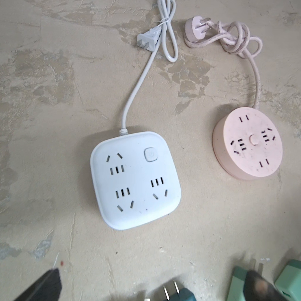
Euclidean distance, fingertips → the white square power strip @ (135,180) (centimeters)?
13.1 cm.

